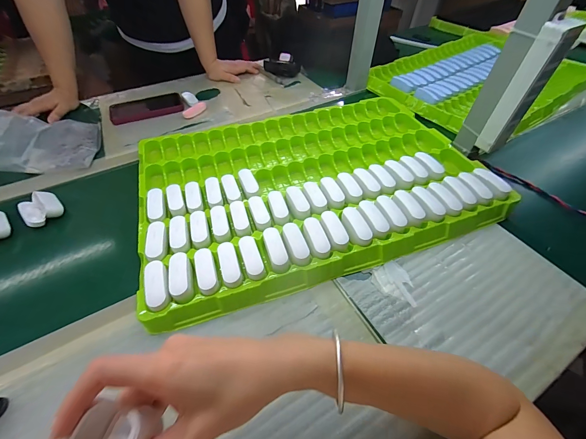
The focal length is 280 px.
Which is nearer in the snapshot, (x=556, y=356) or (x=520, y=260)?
(x=556, y=356)

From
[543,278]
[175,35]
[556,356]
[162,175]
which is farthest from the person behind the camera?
[175,35]

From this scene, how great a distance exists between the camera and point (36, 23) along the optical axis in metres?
0.605

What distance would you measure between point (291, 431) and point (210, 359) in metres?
0.168

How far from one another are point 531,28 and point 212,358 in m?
0.570

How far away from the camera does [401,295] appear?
362 mm

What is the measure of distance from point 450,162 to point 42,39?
918 millimetres

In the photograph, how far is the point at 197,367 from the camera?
0.166m

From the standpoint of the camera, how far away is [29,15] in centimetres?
59.1

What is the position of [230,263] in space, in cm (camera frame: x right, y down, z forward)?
(-8.1, 5.6, 35.2)

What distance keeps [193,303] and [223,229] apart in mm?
111

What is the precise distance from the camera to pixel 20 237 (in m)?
0.457

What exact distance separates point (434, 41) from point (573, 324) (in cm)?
103.6

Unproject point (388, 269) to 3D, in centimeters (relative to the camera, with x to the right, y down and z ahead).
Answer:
(13.5, 7.1, 38.8)

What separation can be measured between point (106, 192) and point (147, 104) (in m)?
0.272

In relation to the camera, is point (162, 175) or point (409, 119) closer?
point (162, 175)

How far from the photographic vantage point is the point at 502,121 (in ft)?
1.517

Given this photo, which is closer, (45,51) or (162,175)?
(162,175)

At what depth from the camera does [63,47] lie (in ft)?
2.163

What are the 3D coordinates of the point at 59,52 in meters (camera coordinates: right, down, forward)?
(-0.554, -0.397, 0.652)

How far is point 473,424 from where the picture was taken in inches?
8.29

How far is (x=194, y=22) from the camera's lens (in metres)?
0.715

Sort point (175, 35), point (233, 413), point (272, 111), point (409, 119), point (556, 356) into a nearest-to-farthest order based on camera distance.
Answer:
point (233, 413) → point (556, 356) → point (409, 119) → point (272, 111) → point (175, 35)
